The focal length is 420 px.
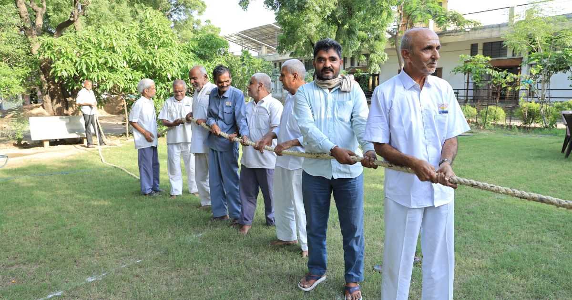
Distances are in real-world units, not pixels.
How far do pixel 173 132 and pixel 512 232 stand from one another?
469 cm

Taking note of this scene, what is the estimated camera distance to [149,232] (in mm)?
4680

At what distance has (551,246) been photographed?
3988mm

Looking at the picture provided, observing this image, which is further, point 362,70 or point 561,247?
point 362,70

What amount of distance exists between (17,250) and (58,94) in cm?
962

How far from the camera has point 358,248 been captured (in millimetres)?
3221

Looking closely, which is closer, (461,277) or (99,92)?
(461,277)

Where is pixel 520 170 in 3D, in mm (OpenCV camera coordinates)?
(4178, 361, 7414)

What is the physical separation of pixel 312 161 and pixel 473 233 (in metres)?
2.27

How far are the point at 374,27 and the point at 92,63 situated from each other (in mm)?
11626

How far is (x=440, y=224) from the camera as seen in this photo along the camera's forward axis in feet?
7.99

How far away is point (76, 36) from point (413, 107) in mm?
10949

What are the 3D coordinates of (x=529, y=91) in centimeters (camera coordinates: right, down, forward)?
(1013, -242, 1727)

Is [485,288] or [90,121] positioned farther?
[90,121]

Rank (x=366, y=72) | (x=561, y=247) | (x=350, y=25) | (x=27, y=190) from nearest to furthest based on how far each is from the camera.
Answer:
1. (x=561, y=247)
2. (x=27, y=190)
3. (x=350, y=25)
4. (x=366, y=72)

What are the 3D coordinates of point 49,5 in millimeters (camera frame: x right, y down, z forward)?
(-8300, -5067, 14609)

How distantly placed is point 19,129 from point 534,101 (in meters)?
16.9

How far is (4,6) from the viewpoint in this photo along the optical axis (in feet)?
35.3

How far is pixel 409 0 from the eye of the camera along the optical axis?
18.4 m

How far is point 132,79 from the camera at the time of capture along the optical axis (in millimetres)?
11336

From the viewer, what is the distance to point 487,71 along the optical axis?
51.1ft

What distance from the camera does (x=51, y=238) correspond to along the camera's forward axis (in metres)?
4.48

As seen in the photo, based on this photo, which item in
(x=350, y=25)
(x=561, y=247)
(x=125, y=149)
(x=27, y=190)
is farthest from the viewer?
(x=350, y=25)
